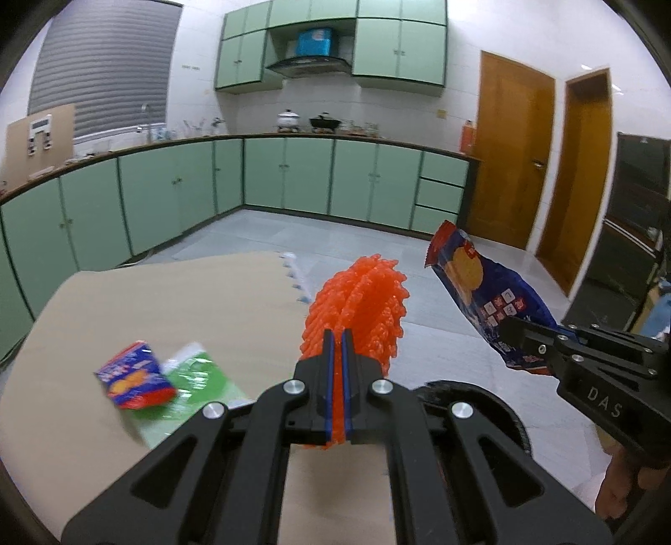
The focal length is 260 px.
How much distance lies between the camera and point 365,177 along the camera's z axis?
80.77 inches

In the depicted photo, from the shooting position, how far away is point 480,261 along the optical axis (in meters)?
0.149

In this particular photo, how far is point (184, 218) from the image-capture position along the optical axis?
1746mm

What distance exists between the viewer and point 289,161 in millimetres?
2166

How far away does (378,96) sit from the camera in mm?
2136

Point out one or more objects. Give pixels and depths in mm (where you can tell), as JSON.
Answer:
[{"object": "white serrated wrapper strip", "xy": [294, 273], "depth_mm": 434}, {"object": "green wrapper", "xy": [197, 386], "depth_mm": 218}, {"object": "wooden table", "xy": [168, 310], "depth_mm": 317}, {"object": "orange foam fruit net", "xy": [357, 308]}]

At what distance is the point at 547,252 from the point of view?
216.2cm

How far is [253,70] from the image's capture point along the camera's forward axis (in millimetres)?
1892

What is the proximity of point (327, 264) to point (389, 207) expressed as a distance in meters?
0.870

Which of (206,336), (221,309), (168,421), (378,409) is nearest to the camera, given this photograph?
(378,409)

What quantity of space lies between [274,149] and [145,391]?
94.31 inches

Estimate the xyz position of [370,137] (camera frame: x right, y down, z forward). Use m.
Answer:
(0.268, -1.172, 1.960)

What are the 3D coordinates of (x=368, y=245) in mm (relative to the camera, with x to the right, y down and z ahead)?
(218, -228, 1922)

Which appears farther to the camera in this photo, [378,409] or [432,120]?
[432,120]

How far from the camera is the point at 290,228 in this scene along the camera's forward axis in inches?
83.06

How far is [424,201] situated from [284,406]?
2.162 metres

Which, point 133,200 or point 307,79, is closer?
point 133,200

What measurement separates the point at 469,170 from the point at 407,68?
102.8 centimetres
